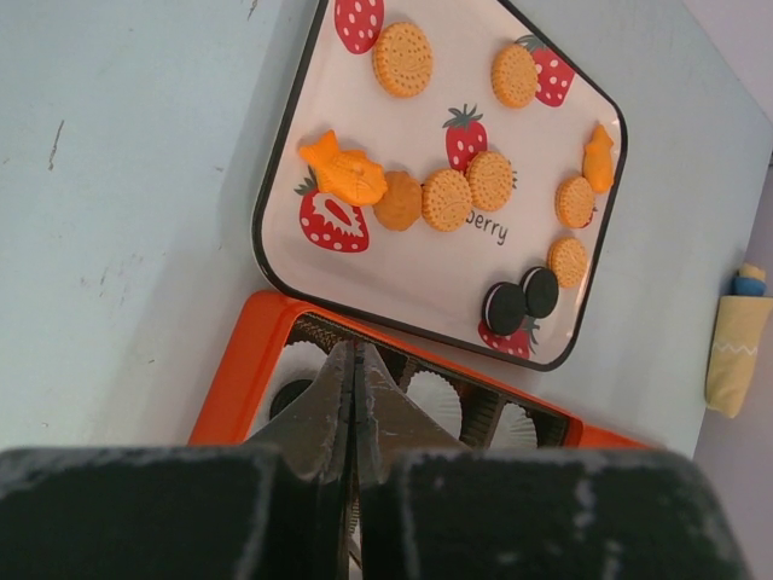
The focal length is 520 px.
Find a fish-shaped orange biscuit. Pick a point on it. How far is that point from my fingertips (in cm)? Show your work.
Where the fingertips would meet: at (354, 354), depth ≈ 14.9 cm
Fish-shaped orange biscuit: at (352, 178), depth ≈ 33.3 cm
Forward = object depth − fingertip depth = 33.3 − 14.9 = 18.4 cm
Right of the fingertips ≈ -0.4 cm
Down from the fingertips ≈ -9.1 cm
Straight-line distance = √(forward² + right² + down²) = √(18.4² + (-0.4)² + (-9.1)²) = 20.5 cm
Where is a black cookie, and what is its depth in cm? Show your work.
Pixel: (505, 296)
Opposite edges: (503, 282), (503, 335)
Size in pixels = 335 − 282 = 53 px
Physical size ≈ 4.6 cm
Depth = focal length × physical size / size in pixels = 520 × 4.6 / 53 = 45.1 cm
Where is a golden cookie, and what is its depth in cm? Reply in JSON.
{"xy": [401, 59], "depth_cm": 34.9}
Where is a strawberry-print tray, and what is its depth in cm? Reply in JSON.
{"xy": [408, 278], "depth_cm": 39.3}
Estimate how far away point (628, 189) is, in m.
0.551
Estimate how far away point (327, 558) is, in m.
0.061
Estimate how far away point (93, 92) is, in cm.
26.1
